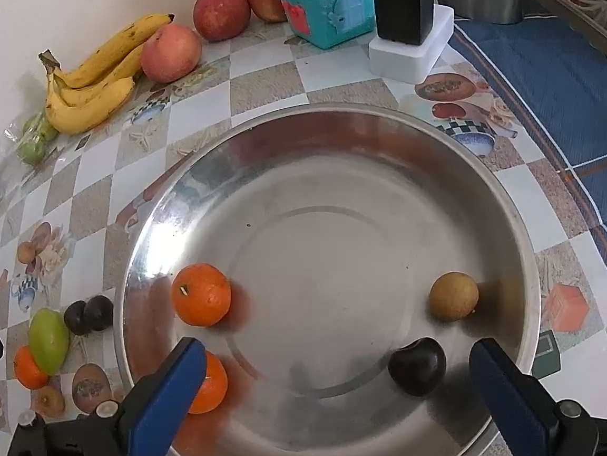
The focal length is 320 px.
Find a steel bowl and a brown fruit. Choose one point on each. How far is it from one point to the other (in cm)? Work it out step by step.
Steel bowl: pixel (320, 265), depth ≈ 18.8 cm
Brown fruit: pixel (453, 296), depth ≈ 14.7 cm
Offset across the image ≈ 6.7 cm
Depth offset = 18.8 − 14.7 = 4.1 cm
Straight-line distance = √(offset across the image² + depth offset²) = √(6.7² + 4.1²) = 7.9 cm
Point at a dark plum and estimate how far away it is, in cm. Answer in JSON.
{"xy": [416, 366], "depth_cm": 13.8}
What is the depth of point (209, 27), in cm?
29.2
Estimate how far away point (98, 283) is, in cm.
21.0
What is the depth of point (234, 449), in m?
0.143
